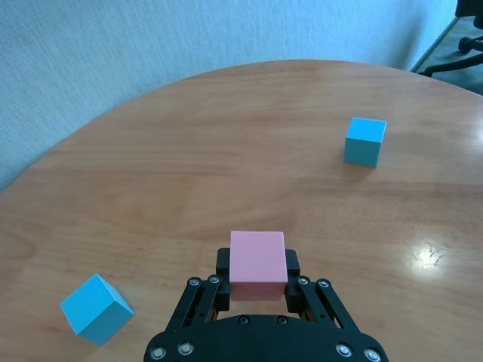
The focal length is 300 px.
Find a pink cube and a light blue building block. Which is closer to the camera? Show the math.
Pink cube: pixel (259, 278), depth ≈ 14.5 cm
Light blue building block: pixel (96, 311), depth ≈ 19.7 cm
Compare the depths: 14.5 < 19.7
Answer: pink cube
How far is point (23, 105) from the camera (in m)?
0.36
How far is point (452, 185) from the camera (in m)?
0.24
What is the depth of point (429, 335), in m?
0.18
